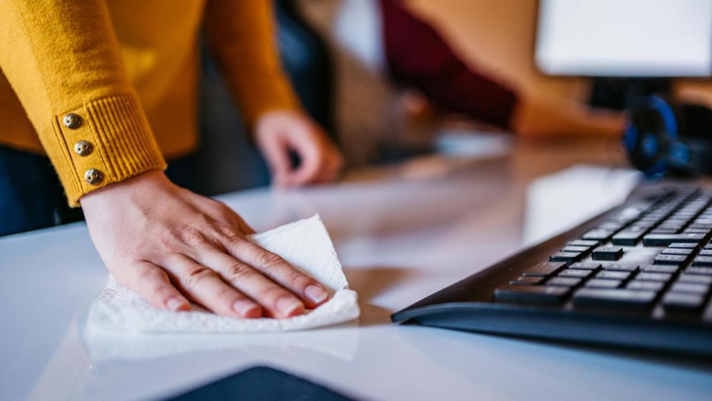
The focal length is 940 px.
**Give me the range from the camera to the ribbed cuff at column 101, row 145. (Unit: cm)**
The ribbed cuff at column 101, row 145 sits about 64.6 cm away.

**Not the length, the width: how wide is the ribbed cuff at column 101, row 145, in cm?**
roughly 7.0 cm

